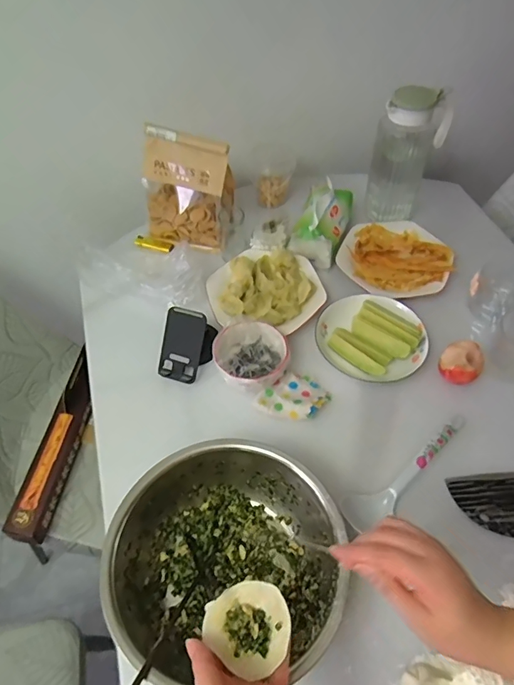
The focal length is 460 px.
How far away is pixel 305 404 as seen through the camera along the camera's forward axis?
71.2cm

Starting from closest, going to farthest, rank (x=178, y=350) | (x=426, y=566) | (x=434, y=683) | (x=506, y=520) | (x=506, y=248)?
(x=426, y=566) < (x=434, y=683) < (x=506, y=520) < (x=178, y=350) < (x=506, y=248)

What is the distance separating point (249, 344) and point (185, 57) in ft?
2.011

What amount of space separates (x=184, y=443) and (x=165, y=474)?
13.3 cm

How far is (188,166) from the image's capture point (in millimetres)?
869

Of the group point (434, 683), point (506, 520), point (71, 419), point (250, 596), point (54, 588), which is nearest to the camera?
point (250, 596)

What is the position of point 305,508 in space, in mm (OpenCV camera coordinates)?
(62, 213, 591)

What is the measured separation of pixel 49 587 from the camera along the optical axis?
1.322 meters

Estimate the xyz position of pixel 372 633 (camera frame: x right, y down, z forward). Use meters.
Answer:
(0.139, 0.352, 0.554)

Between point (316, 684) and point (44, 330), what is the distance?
2.981ft

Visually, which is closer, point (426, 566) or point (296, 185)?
point (426, 566)

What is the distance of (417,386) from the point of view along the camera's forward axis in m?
0.736

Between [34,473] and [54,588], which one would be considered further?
[54,588]

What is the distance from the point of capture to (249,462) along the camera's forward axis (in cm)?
61.4

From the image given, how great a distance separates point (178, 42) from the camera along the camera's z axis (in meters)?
0.912

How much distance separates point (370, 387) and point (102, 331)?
465 mm

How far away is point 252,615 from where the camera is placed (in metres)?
0.410

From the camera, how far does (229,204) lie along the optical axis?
3.126 ft

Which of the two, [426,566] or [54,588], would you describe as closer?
[426,566]

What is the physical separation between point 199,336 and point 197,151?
35.6 centimetres

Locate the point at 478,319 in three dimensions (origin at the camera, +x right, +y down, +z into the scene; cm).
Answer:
(39.1, -4.1, 82.8)

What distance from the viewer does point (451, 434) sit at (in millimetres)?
674

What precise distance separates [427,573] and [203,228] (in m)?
0.742
